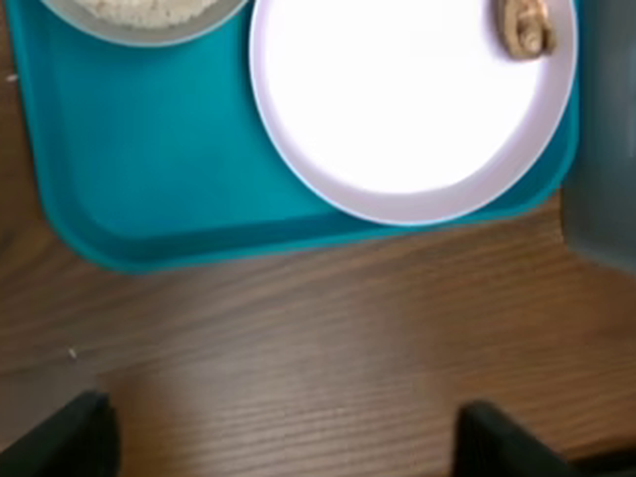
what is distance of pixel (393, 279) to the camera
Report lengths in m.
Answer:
About 0.390 metres
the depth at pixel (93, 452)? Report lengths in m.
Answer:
About 0.085 metres
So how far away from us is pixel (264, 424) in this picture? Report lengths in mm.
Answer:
About 392 millimetres
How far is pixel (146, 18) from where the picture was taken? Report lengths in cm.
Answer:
About 30.1 centimetres
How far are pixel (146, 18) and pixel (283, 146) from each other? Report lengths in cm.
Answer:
About 9.4 centimetres
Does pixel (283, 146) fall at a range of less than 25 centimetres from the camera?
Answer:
No
